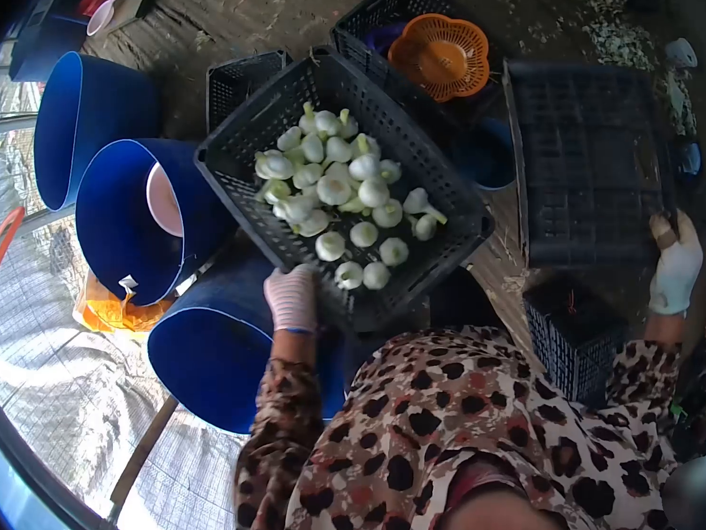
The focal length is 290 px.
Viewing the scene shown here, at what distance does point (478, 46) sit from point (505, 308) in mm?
1149

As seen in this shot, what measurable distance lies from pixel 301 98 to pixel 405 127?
0.794ft

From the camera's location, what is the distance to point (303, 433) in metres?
0.338

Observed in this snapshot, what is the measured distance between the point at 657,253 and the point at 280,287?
52.8 cm

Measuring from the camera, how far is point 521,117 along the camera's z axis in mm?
297

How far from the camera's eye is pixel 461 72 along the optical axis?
2.214ft

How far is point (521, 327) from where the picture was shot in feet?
4.299

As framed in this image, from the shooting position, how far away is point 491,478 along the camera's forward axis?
148mm

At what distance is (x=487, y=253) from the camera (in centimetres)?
120.1

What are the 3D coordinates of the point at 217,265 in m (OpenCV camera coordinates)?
(-0.598, -0.001, 1.190)

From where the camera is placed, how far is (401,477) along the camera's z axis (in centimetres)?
18.9

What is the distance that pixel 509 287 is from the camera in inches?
48.76

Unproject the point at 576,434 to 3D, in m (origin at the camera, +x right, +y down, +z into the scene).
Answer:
(0.186, 0.144, 0.162)

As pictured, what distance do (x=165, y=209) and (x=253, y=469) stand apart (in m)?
1.216

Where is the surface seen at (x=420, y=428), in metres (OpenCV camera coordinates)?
(0.059, 0.149, 0.234)

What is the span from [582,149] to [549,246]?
0.457ft

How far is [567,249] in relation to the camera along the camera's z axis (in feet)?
0.940
